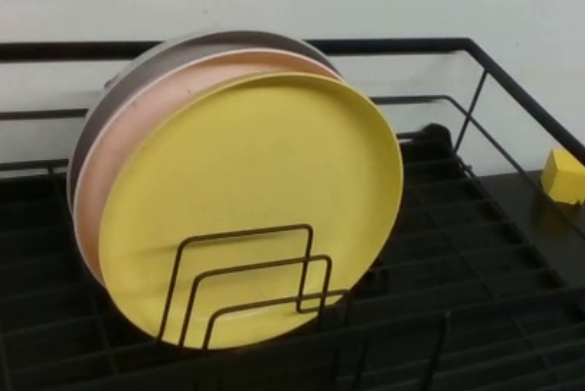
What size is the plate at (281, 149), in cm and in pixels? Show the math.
Actual size ~ 20.4 cm
Edge pixels: (124, 314), (375, 107)
Apparent size = sqrt((375 - 124)**2 + (314 - 107)**2) = 325 px
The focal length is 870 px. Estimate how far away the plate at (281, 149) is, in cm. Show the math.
Depth = focal length * actual size / apparent size = 870 * 20.4 / 325 = 54.6 cm
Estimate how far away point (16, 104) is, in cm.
64.5
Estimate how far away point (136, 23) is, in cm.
64.0
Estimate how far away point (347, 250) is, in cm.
61.0
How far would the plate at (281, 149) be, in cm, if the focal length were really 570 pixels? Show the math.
Depth = focal length * actual size / apparent size = 570 * 20.4 / 325 = 35.8 cm
